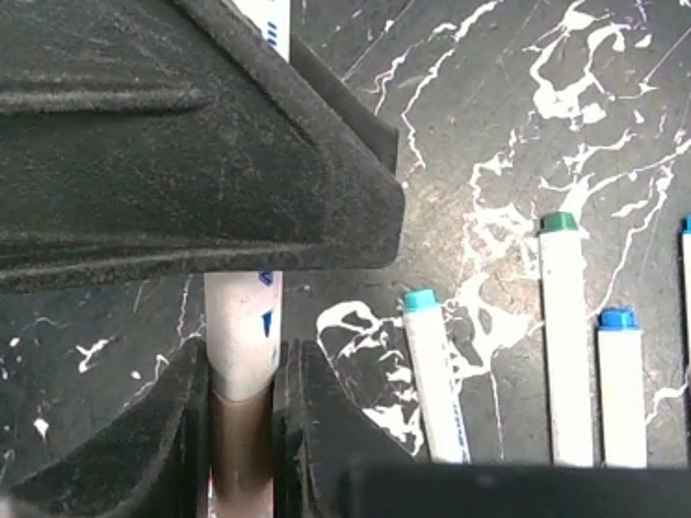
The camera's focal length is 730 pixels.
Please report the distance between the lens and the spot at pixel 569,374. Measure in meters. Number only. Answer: 0.253
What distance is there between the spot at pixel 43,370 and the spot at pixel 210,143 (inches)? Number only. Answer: 8.3
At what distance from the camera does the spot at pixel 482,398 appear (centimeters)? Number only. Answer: 26.2
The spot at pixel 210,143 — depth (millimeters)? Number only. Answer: 95
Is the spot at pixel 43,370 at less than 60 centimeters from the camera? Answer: yes
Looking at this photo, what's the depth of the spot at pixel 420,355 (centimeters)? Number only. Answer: 25.4
